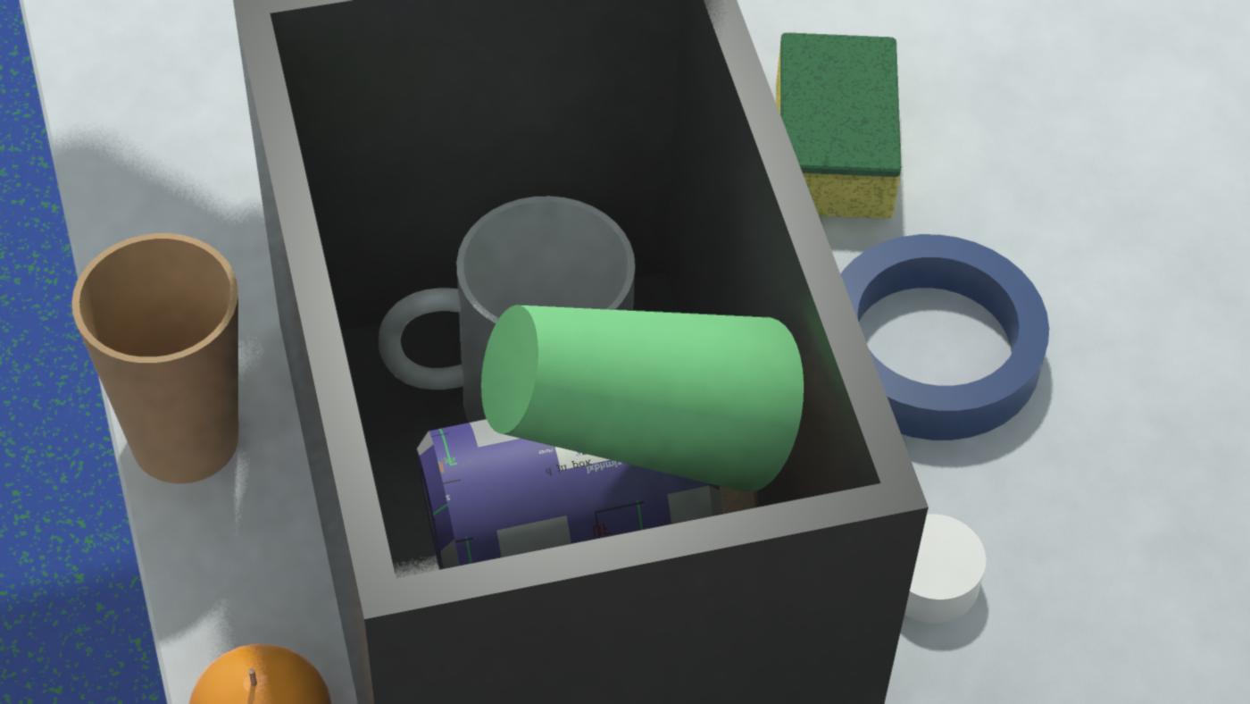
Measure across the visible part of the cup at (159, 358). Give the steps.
Real size ≈ 6.3 cm
Edge pixels: (91, 358), (237, 358)
Size in the image = 237 − 91 = 146 px
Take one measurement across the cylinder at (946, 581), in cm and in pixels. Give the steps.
Real size ≈ 4.6 cm
Edge pixels: (937, 622), (960, 522)
Size in the image = √((960 − 937)² + (622 − 522)²) = 103 px
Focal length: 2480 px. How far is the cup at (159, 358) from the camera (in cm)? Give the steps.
Depth = focal length × real size ÷ size in the image = 2480 × 6.3 ÷ 146 = 107.0 cm
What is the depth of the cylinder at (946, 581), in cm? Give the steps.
Depth = focal length × real size ÷ size in the image = 2480 × 4.6 ÷ 103 = 110.8 cm
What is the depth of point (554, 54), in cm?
106.3
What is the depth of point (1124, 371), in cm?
117.9
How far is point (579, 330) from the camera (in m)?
0.904
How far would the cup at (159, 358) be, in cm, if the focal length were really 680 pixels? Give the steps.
Depth = focal length × real size ÷ size in the image = 680 × 6.3 ÷ 146 = 29.3 cm
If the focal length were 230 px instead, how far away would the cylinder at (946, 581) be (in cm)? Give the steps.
Depth = focal length × real size ÷ size in the image = 230 × 4.6 ÷ 103 = 10.3 cm
